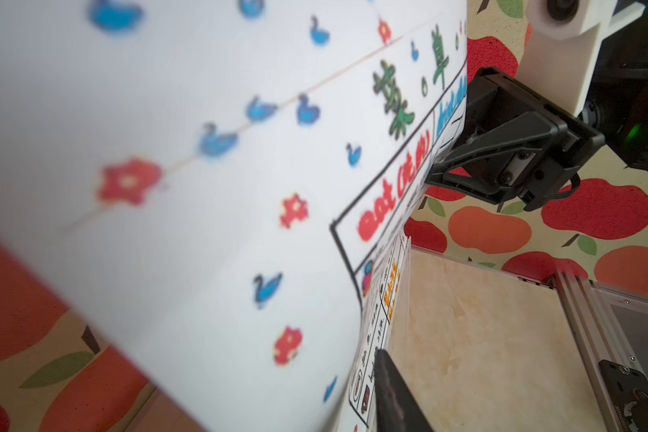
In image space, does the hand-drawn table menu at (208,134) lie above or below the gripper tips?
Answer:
In the 2D image, the hand-drawn table menu at (208,134) is above the gripper tips.
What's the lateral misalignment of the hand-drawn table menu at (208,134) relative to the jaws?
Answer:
Maybe 0.021 meters left.
